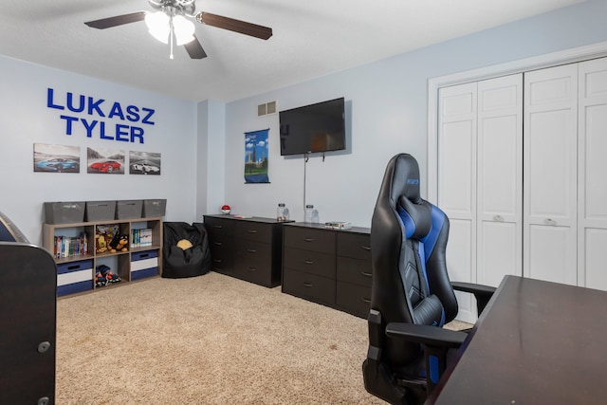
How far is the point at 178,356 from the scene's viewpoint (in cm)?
215

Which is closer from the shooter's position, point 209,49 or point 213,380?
point 213,380

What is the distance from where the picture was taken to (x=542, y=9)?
2332 mm

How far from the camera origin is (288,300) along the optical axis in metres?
3.32

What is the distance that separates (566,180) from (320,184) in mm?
2255

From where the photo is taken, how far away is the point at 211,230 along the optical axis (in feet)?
14.6

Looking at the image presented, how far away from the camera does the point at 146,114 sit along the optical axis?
4277 mm

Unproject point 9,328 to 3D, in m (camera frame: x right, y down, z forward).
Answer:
(-0.49, 0.21, 0.52)

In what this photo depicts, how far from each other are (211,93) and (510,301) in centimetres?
427

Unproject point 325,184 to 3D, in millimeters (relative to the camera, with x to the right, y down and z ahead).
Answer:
(262, -212, 3678)

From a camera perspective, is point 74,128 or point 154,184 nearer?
point 74,128

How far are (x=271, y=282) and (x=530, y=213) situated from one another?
105 inches

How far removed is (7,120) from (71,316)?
7.00 ft

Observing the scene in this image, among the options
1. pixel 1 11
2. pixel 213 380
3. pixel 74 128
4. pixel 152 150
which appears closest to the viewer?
pixel 213 380

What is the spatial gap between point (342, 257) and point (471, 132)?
1617mm

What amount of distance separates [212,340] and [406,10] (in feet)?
9.50

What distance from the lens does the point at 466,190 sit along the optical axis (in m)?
2.77

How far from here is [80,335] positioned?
8.04 feet

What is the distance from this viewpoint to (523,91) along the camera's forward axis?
98.6 inches

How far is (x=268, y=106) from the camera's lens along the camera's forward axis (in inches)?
167

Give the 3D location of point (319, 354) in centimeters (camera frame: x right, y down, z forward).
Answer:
(11, 107, 221)

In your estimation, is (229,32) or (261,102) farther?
(261,102)

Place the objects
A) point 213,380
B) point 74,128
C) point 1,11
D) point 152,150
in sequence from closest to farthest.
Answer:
point 213,380, point 1,11, point 74,128, point 152,150
